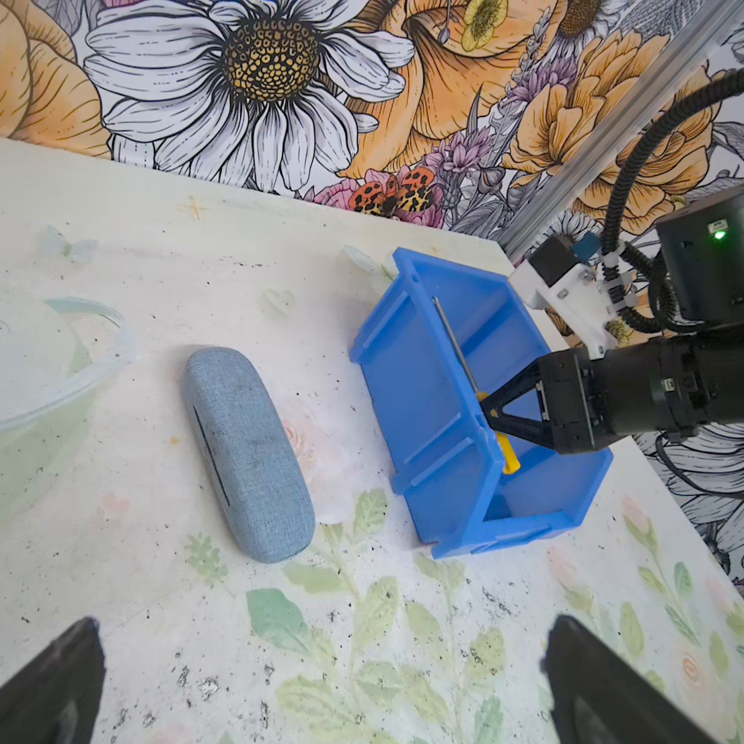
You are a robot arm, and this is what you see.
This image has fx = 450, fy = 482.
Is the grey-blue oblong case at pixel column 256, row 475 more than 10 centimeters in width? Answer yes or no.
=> no
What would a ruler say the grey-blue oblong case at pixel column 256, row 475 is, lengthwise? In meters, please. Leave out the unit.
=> 0.16
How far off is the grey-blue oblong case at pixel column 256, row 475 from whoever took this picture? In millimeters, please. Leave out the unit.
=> 308
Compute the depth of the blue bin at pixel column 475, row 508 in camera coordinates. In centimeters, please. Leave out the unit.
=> 32
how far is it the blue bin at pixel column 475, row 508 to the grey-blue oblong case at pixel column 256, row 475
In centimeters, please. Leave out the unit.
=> 16
